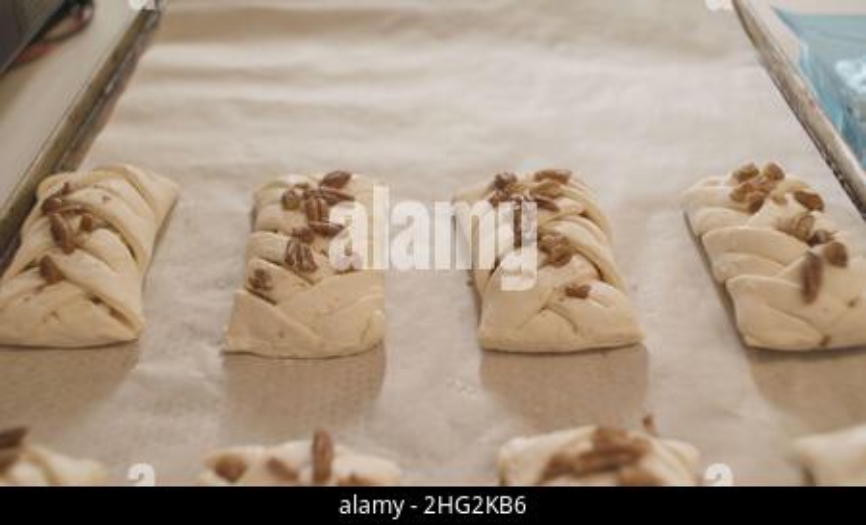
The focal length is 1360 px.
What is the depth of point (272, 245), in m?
0.56
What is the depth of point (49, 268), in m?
0.54
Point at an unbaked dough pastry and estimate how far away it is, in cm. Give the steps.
Pixel: (597, 460)
Edge pixels: (499, 460), (699, 460)
Span in pixels = 699 − 499 = 200 px
Physical span ≈ 6.8 cm
Distance = focal length × physical span ÷ span in pixels = 1360 × 6.8 ÷ 200 = 46.2 cm
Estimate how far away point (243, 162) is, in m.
0.67
